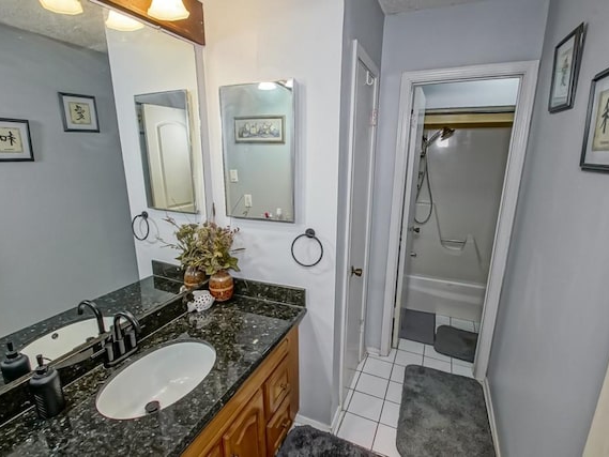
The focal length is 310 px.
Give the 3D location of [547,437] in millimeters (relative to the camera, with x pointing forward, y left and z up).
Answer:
(1082, -855, -734)

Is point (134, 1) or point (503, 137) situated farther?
point (503, 137)

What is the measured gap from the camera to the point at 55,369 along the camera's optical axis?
947 mm

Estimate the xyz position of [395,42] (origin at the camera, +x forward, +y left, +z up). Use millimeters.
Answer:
(1977, -585, 1198)

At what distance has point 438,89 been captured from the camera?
2.75m

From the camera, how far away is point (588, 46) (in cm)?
111

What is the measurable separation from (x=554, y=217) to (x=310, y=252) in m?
1.04

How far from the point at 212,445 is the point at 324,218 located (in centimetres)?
99

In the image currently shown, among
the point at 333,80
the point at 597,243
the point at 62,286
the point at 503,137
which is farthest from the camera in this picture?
the point at 503,137

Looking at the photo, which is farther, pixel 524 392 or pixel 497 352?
pixel 497 352

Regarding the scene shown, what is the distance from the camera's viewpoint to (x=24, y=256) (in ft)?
3.24

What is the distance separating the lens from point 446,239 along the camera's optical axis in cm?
336

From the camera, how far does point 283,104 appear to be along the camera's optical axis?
144 cm

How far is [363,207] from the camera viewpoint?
1988mm

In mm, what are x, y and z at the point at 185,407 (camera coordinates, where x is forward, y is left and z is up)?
(974, 376, -566)

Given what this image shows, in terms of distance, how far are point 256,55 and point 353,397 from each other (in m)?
2.14

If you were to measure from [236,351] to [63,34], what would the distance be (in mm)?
1296

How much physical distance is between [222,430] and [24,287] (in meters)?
0.81

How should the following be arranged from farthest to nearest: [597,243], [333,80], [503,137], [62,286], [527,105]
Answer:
[503,137], [527,105], [333,80], [62,286], [597,243]

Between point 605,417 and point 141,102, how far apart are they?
1.84 metres

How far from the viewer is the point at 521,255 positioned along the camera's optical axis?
1.67 metres

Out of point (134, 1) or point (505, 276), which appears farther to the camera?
point (505, 276)

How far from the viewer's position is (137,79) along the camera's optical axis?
1.35m
